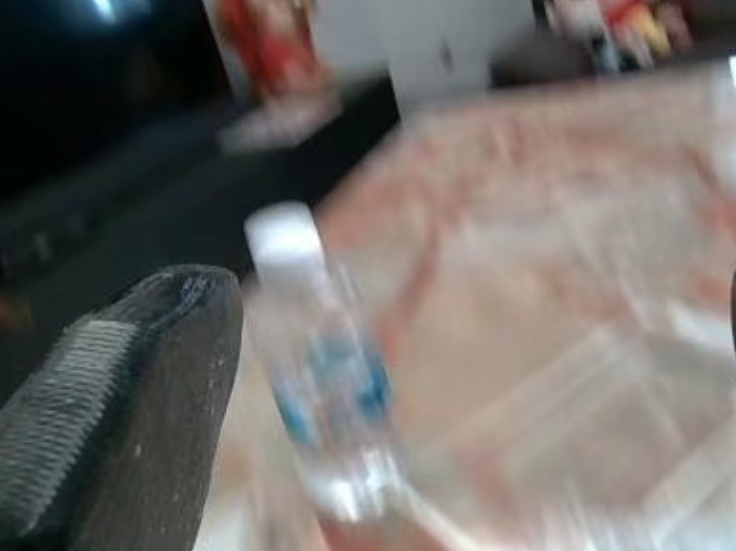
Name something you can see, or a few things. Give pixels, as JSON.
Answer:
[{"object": "small water bottle", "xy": [320, 382]}]

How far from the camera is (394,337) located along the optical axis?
0.50 meters

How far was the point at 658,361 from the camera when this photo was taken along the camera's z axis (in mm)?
405

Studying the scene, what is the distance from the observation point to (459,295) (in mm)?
530

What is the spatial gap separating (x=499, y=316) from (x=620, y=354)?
0.09 m

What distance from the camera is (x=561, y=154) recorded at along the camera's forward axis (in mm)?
730

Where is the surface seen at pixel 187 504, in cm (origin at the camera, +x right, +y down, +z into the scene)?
(-1.9, 2.4, 8.5)

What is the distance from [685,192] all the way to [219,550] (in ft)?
1.42

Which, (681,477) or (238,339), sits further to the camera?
(681,477)

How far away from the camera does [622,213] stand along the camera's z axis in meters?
0.58

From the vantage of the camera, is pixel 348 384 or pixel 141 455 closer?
pixel 141 455

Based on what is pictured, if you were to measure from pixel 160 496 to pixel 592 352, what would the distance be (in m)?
0.38

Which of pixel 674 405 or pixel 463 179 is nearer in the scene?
pixel 674 405

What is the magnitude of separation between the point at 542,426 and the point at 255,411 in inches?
6.90

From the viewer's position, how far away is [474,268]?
1.832 ft

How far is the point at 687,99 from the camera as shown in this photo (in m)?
0.79

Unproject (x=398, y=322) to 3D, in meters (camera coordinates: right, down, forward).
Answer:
(0.021, 0.031, 0.520)

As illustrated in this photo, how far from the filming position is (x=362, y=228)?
2.251 feet
